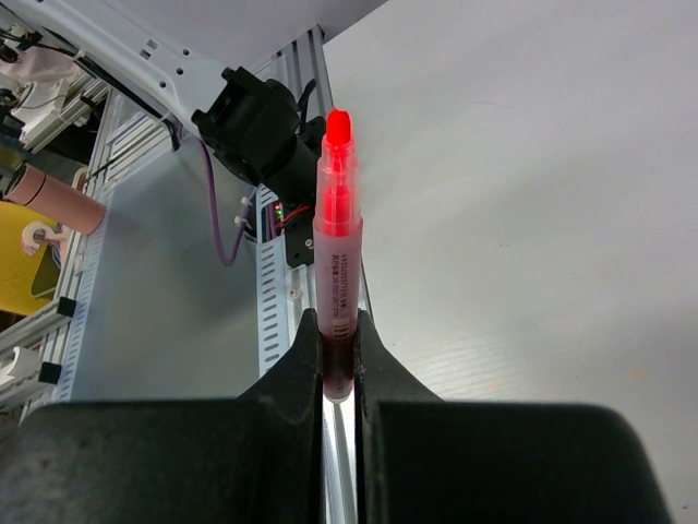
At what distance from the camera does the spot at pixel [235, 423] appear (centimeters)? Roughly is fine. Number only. 3
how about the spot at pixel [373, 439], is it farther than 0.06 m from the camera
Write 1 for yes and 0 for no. 0
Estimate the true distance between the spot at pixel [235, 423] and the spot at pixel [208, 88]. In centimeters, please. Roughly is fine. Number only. 39
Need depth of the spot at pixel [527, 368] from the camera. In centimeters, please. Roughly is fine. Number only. 30
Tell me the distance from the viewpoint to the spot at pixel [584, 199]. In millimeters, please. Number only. 323
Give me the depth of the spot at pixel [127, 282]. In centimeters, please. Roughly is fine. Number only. 63
